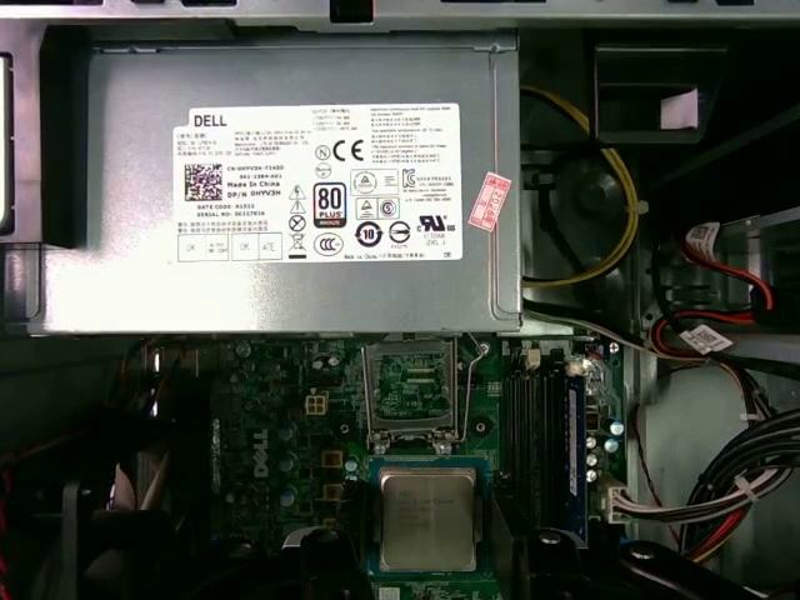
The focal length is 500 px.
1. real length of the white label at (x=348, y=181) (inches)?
3.0 inches
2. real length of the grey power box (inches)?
4.6 inches
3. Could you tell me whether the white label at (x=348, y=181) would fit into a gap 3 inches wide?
Yes
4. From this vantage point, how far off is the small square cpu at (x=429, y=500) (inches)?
6.0 inches
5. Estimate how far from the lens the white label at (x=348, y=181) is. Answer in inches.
5.2 inches
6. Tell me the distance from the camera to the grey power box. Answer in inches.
5.2 inches
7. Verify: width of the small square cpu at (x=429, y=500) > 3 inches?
No
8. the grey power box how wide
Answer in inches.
3.1 inches
